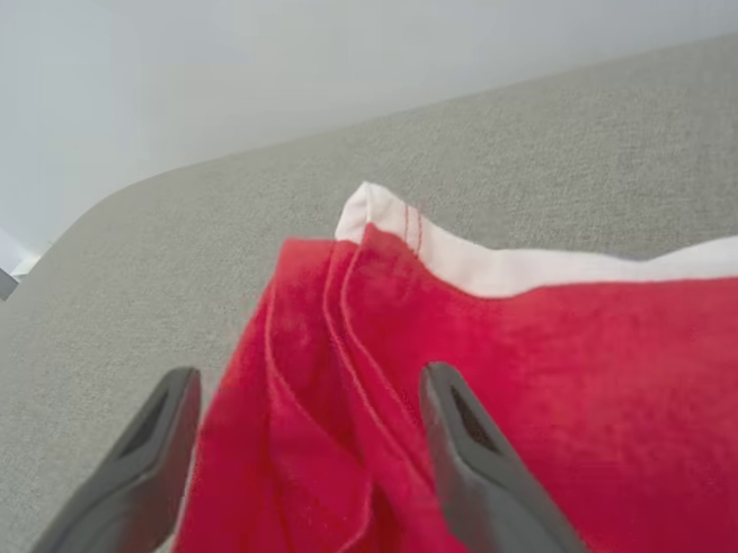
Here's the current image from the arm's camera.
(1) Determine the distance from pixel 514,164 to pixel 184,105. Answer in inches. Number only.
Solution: 17.9
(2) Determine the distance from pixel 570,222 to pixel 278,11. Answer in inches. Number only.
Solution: 15.3
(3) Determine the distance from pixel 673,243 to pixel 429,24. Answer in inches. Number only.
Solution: 13.7
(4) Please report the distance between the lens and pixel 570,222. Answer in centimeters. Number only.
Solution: 23.1
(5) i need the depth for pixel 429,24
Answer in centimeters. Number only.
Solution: 48.4
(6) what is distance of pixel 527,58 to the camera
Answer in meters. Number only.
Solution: 0.476
